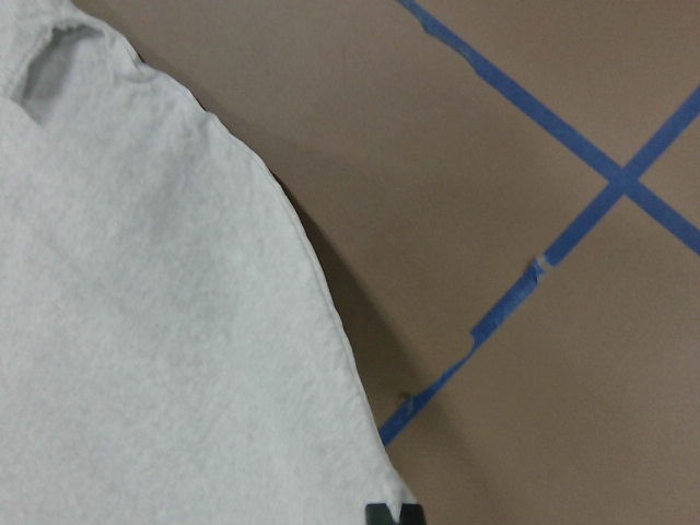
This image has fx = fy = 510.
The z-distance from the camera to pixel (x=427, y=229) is 301 millimeters.
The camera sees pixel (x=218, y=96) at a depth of 332 millimeters.
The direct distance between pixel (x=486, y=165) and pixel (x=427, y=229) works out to 50 millimeters.
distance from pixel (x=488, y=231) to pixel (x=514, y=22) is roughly 121 millimeters
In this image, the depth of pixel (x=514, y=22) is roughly 290 millimeters.
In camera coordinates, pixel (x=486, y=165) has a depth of 293 millimeters.
